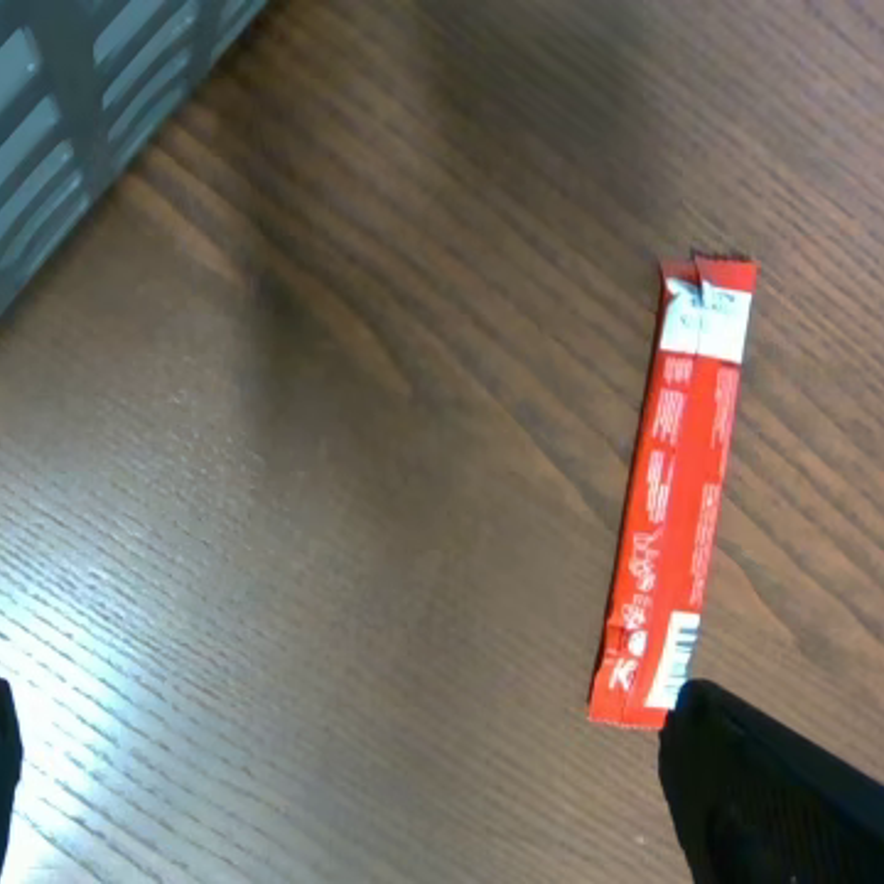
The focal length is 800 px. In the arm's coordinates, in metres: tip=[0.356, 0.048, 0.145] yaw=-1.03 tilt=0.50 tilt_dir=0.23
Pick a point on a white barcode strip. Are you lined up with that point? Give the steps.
White barcode strip: pixel (681, 639)
Where the gripper would land: (250, 559)
Gap right in the image: about 0.139 m
Gap up in the image: about -0.026 m
Image right, in the arm's axes = (cos(yaw), sin(yaw)) = (cos(-1.03), sin(-1.03)) = (0.515, -0.857)
Image up, in the arm's axes = (-sin(yaw), cos(yaw)) = (0.857, 0.515)
Move = gap right * image right + gap up * image up = 0.139 * (0.515, -0.857) + (-0.026) * (0.857, 0.515) = (0.049, -0.133) m
Goal = tip + move = (0.356, 0.048) + (0.049, -0.133) = (0.405, -0.085) m
Length of the move = sqrt(0.049^2 + (-0.133)^2) = 0.142 m
Lined up (within 0.02 m)? 0.142 >= 0.02, so no
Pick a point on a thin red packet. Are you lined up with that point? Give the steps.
Thin red packet: pixel (708, 283)
Where the gripper would land: (250, 559)
Gap right in the image: about 0.150 m
Gap up in the image: about 0.091 m
Image right, in the arm's axes = (cos(yaw), sin(yaw)) = (cos(-1.03), sin(-1.03)) = (0.515, -0.857)
Image up, in the arm's axes = (-sin(yaw), cos(yaw)) = (0.857, 0.515)
Move = gap right * image right + gap up * image up = 0.150 * (0.515, -0.857) + 0.091 * (0.857, 0.515) = (0.155, -0.082) m
Goal = tip + move = (0.356, 0.048) + (0.155, -0.082) = (0.511, -0.034) m
Length of the move = sqrt(0.155^2 + (-0.082)^2) = 0.175 m
Lined up (within 0.02 m)? 0.175 >= 0.02, so no
